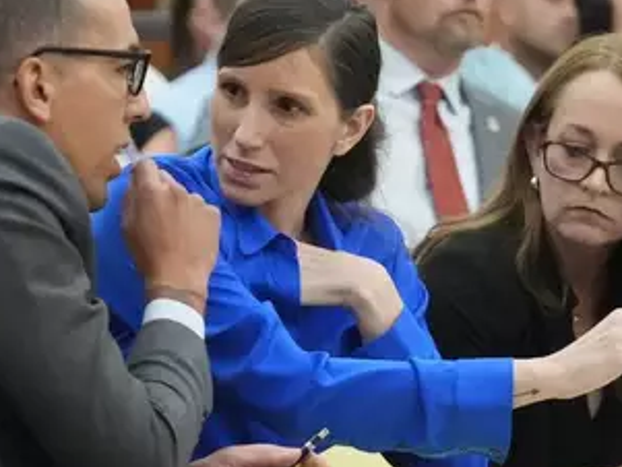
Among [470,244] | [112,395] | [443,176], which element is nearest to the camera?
[112,395]

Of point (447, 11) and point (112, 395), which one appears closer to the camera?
point (112, 395)

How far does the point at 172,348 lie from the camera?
200 inches

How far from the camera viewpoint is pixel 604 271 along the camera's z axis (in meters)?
6.90

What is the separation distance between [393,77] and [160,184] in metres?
4.56

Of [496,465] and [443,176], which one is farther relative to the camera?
[443,176]

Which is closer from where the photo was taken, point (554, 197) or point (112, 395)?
point (112, 395)

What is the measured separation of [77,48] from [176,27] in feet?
37.0

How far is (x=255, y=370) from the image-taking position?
18.8ft

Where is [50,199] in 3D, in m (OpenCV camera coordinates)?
(-0.26, -0.03, 4.76)

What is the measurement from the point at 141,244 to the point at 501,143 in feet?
14.8

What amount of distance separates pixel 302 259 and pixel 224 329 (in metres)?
0.33

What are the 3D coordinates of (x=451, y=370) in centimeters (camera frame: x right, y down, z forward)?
(17, 17, 579)

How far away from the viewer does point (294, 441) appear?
5.92 m

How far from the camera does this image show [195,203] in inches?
208

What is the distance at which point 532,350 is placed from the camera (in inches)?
264

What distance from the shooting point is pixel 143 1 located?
19.1 m

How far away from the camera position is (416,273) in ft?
21.2

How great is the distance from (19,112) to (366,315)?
1.11m

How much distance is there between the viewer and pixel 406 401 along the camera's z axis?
5.75 meters

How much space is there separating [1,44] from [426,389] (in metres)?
0.94

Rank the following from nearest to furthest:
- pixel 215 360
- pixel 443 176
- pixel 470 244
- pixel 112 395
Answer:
pixel 112 395, pixel 215 360, pixel 470 244, pixel 443 176

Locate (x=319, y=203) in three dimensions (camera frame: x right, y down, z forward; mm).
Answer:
(11, -40, 6328)
